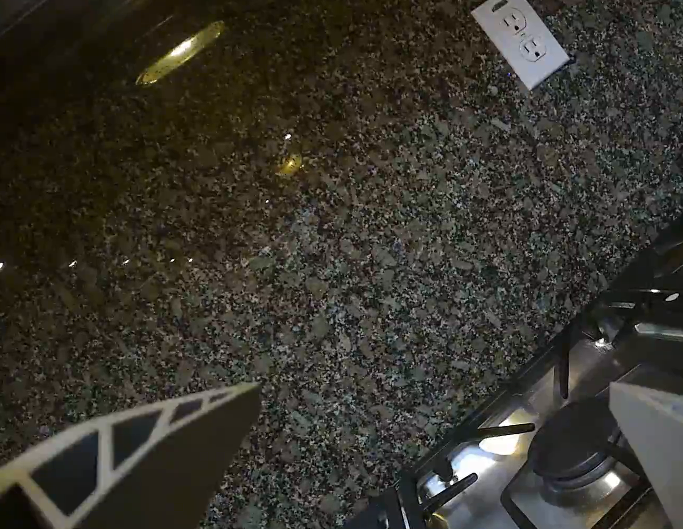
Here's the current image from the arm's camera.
the spot at pixel (207, 263) behind the spot at pixel (513, 486) (depth) - 181 mm
Euclidean distance the spot at pixel (209, 427) to the spot at pixel (247, 5) - 542 mm
the spot at pixel (7, 21) depth from viewpoint - 477 mm
line length the spot at pixel (317, 413) to the spot at pixel (7, 21) - 495 mm
distance from the spot at pixel (513, 486) to the spot at pixel (358, 527) - 181 mm
the spot at pixel (209, 427) or the spot at pixel (358, 527) farther away - the spot at pixel (358, 527)
